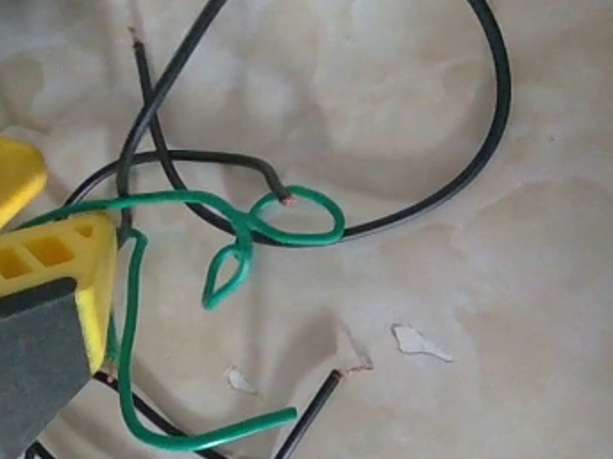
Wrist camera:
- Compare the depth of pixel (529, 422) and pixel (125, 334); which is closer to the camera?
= pixel (529, 422)
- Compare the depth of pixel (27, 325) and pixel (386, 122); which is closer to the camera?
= pixel (27, 325)
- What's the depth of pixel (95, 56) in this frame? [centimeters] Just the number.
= 22.2
